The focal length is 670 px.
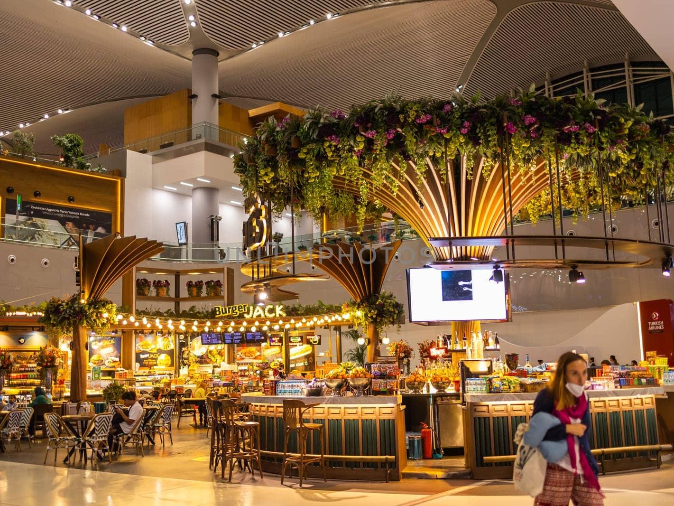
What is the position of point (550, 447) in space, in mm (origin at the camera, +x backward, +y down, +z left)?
(-3586, 1039, -1140)

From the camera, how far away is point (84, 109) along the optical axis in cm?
2965

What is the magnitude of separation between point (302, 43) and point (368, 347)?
50.5ft

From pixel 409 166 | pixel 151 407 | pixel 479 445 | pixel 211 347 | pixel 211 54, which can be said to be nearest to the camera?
pixel 479 445

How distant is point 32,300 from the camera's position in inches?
729

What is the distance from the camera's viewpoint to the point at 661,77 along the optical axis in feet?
71.9

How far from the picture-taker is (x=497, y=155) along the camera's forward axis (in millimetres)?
7710

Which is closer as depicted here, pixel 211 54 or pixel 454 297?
pixel 454 297

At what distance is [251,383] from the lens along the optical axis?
15.3m

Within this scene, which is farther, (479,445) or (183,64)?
(183,64)

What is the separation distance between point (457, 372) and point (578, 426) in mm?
5279

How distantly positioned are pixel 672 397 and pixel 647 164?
3.05m

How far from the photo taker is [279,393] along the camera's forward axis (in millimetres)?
8244

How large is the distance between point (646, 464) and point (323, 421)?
12.5 ft

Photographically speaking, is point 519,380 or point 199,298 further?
point 199,298

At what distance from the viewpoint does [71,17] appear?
70.8 feet

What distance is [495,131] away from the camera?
746 centimetres

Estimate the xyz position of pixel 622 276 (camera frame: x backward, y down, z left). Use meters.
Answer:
(-16.70, 0.59, -7.08)

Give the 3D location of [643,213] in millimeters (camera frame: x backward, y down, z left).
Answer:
(-16385, -951, -7442)

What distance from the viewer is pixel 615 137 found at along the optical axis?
7736mm

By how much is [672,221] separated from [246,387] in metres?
11.0

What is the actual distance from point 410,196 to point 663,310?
909 centimetres

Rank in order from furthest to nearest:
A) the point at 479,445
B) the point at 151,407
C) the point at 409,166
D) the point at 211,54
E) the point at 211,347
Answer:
1. the point at 211,54
2. the point at 211,347
3. the point at 151,407
4. the point at 409,166
5. the point at 479,445
